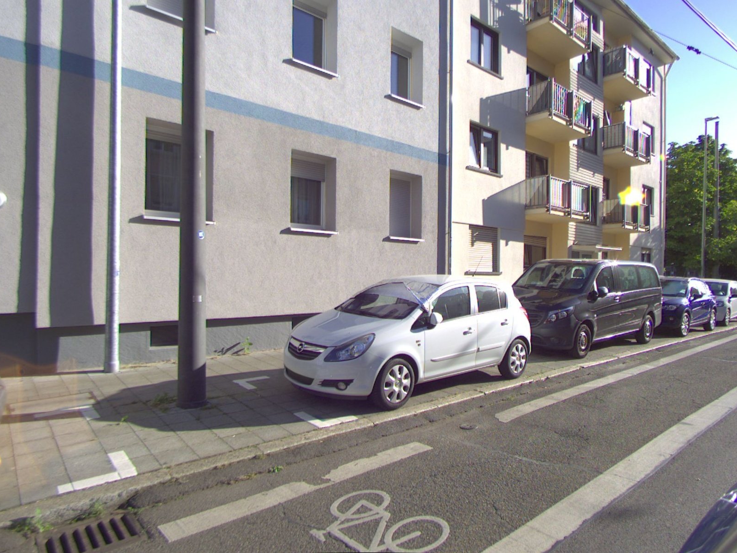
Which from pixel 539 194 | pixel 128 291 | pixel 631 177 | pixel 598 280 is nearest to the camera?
pixel 128 291

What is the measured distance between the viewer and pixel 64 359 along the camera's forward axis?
20.8 feet

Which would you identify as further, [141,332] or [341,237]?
[341,237]

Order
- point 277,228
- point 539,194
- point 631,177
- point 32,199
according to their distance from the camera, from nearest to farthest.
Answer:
point 32,199 → point 277,228 → point 539,194 → point 631,177

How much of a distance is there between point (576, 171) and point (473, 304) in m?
12.1

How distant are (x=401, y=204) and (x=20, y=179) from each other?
7.28 m

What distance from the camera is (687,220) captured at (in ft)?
92.1

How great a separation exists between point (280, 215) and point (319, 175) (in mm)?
1496

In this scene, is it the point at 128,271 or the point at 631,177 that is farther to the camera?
the point at 631,177

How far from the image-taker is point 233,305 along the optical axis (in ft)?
25.6

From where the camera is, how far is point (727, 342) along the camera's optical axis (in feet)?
36.1

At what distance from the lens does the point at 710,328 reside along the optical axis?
1364 cm

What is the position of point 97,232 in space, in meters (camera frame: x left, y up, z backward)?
(3.85, 0.61, -6.49)

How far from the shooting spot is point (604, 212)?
17535 millimetres

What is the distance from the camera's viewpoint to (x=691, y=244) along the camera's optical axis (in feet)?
88.0

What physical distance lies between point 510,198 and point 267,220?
812 cm

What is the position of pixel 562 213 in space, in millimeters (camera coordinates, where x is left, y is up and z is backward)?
(-6116, 1910, -14403)

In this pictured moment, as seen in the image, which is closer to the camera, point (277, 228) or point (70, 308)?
point (70, 308)

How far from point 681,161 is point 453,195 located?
79.7ft

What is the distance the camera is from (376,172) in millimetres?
9868

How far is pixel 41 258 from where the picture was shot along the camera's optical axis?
20.0 ft

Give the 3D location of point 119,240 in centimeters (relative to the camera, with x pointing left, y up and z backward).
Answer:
(363, 51, -664)

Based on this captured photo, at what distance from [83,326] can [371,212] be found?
18.4 ft
